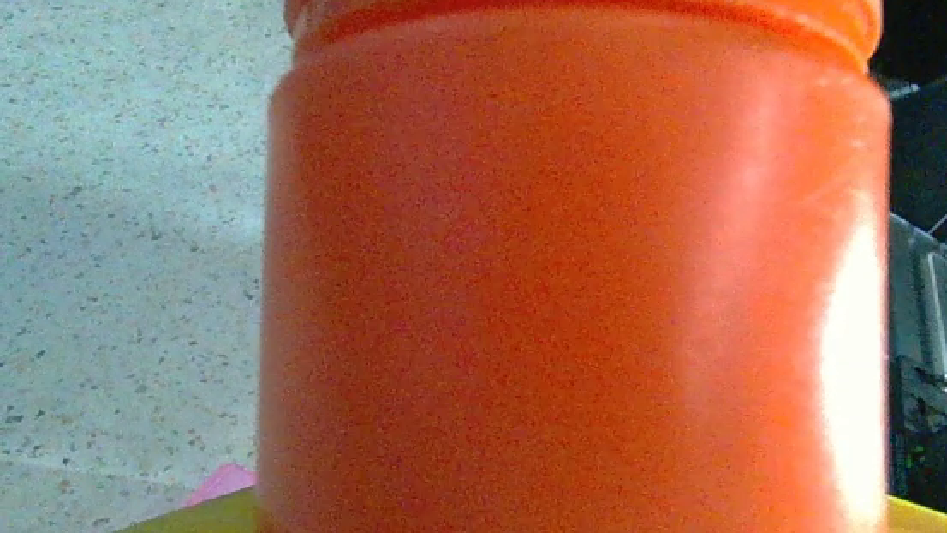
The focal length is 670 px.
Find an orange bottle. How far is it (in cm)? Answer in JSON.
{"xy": [572, 410], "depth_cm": 4.6}
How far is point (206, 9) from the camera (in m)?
0.451
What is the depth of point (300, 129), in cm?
5.4
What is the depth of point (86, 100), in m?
0.354
